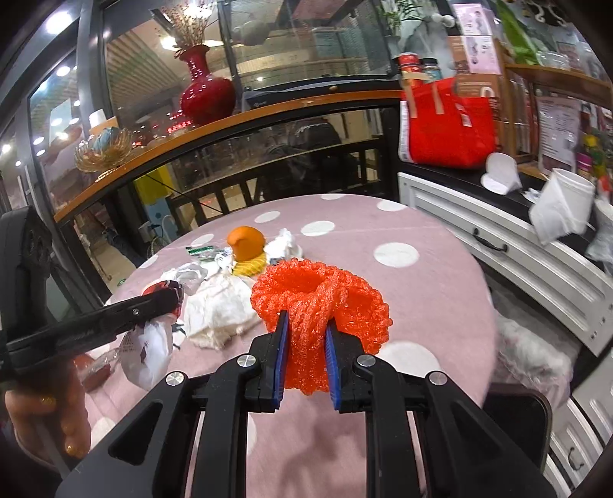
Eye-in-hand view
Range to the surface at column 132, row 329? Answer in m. 0.126
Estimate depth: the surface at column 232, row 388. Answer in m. 0.062
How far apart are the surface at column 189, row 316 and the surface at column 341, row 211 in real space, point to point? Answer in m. 0.399
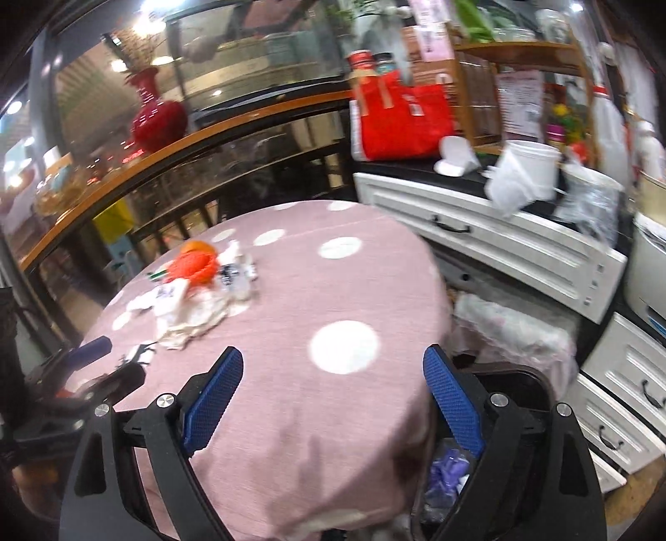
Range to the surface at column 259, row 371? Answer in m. 0.245
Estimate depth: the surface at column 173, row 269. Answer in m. 0.339
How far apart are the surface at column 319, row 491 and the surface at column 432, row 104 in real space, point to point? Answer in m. 0.804
